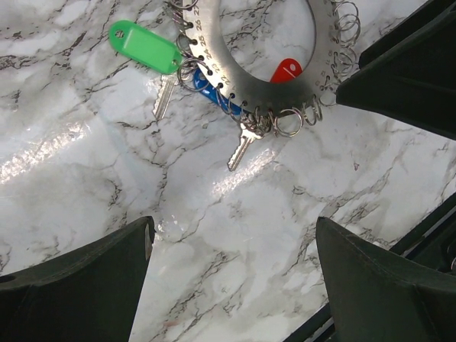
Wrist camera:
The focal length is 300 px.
**Question:** How far forward, along the gripper's axis, is the green key located at (131, 40) from the tips of the jaws?
A: 22 mm
B: 69 mm
C: 39 mm
D: 124 mm
**Answer:** D

**Question:** How far forward, along the gripper's axis, is the blue key located at (201, 82) from the tips of the jaws?
A: 526 mm
B: 323 mm
C: 122 mm
D: 199 mm
**Answer:** C

**Question:** What's the sideways correction so the jaws line up with the blue key located at (201, 82)?
A: left: 27 mm
B: right: 27 mm
**Answer:** A

**Question:** sideways move needed to align with the green key located at (131, 40)?
A: left: 71 mm
B: right: 71 mm
**Answer:** A

